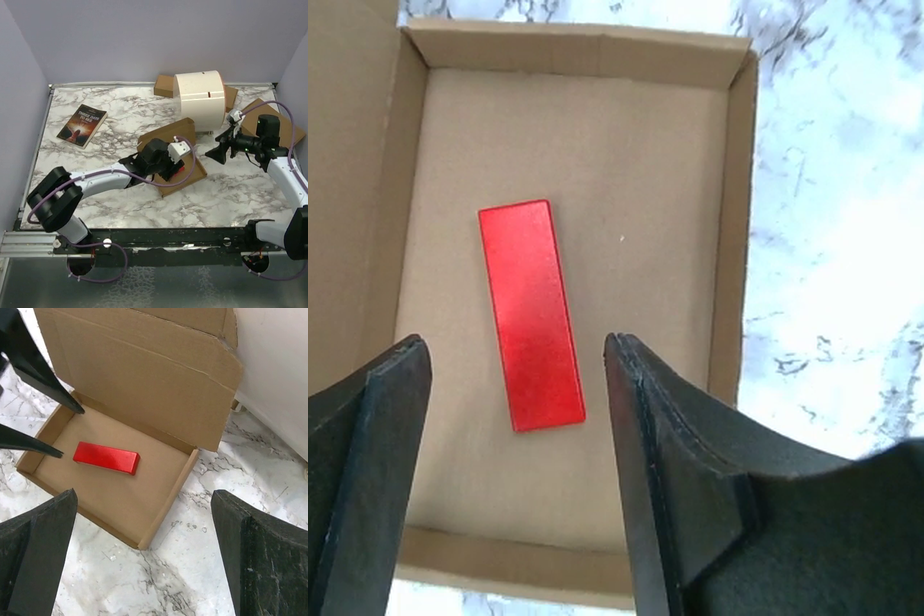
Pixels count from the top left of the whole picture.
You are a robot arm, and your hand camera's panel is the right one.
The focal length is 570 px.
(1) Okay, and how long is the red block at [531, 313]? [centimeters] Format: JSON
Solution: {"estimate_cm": 8.5}
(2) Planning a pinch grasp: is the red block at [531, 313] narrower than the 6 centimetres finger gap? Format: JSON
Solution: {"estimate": true}
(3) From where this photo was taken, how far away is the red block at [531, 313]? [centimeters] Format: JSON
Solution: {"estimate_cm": 21.5}
